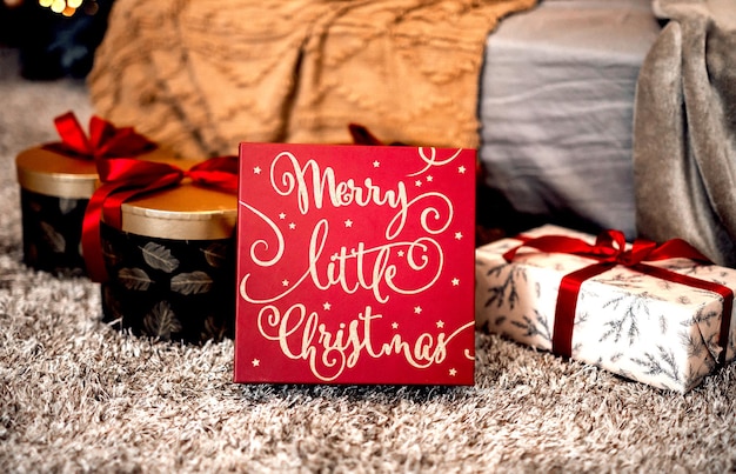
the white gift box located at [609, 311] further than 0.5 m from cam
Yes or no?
Yes.
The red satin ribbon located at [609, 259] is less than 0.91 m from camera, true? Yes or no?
No.
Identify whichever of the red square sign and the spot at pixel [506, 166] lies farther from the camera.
The spot at pixel [506, 166].
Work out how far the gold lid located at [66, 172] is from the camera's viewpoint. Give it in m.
1.30 m.
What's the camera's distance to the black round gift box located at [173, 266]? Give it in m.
1.16 m.
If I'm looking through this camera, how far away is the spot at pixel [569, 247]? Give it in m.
1.22 m.
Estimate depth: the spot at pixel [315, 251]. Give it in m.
1.08 m.
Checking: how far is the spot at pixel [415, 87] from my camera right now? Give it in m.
1.47 m.
